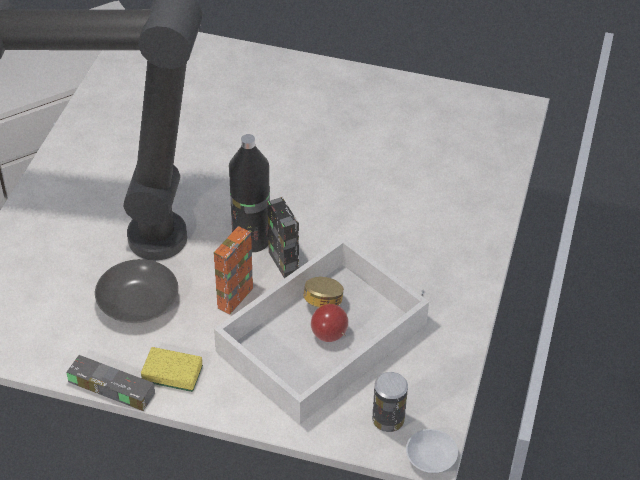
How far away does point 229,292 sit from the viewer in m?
2.78

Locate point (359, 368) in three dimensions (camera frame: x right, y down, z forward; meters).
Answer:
(0.082, 0.267, 2.697)

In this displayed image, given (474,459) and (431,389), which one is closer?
(431,389)

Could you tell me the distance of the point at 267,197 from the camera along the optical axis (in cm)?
286.1

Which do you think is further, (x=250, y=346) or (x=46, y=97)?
(x=46, y=97)

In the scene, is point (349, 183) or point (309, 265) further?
point (349, 183)

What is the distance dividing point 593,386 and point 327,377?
4.484 feet

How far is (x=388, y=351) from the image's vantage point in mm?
2756

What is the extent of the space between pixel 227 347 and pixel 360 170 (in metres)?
0.66

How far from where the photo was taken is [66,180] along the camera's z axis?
3108 mm

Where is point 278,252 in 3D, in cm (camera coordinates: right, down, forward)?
(-9.2, 2.8, 288.1)

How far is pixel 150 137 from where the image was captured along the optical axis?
2.69 m

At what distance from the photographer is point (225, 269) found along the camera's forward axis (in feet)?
8.94

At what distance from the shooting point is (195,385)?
8.862 feet

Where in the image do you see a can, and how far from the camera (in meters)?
(323, 291), 2.787 meters

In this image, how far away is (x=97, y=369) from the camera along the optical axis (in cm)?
268.0

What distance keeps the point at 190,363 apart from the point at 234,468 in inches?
36.05

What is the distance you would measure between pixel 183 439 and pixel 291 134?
0.95 meters
